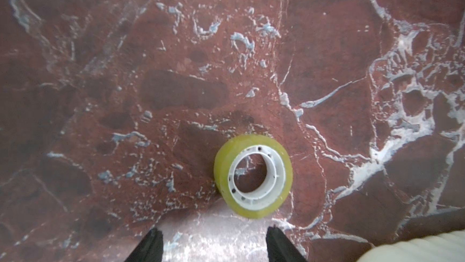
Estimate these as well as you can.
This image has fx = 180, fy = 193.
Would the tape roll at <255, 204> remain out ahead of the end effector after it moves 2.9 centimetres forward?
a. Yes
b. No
b

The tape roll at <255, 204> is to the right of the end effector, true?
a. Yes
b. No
a

